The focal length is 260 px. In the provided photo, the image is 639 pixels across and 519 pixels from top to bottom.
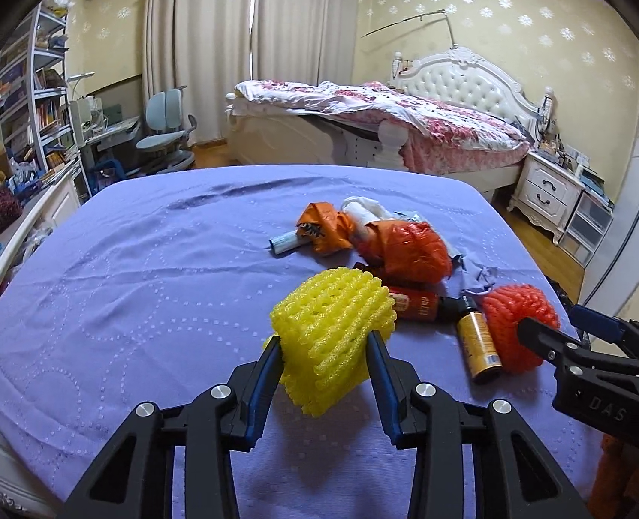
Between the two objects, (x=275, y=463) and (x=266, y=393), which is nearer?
(x=266, y=393)

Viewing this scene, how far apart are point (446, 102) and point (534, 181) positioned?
4.133 feet

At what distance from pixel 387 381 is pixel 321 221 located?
0.584 ft

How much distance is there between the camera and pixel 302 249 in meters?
0.259

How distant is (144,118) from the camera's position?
1881 mm

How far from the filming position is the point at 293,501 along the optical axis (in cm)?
9.5

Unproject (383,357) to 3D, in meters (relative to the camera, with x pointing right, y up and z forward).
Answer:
(0.024, -0.036, 0.091)

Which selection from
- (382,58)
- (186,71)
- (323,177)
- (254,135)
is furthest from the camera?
(382,58)

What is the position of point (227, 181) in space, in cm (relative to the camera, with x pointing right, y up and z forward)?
(-14.1, 12.2, 37.9)

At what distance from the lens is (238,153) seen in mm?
2065

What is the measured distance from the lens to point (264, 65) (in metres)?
2.267

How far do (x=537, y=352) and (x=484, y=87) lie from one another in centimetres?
274.2

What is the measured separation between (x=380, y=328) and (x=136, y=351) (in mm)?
180

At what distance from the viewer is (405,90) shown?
2494 mm

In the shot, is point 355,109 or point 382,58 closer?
point 355,109

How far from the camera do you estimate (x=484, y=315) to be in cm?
17.3

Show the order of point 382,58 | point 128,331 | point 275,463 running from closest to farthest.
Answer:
point 275,463 → point 128,331 → point 382,58

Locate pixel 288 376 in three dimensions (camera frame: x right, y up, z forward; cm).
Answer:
(-1.3, -5.0, 10.5)

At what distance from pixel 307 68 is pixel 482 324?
3.322m

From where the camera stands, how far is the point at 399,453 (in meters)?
0.118

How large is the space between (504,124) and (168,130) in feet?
9.070

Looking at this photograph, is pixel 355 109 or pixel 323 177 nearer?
pixel 323 177

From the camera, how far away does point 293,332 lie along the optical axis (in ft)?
0.329
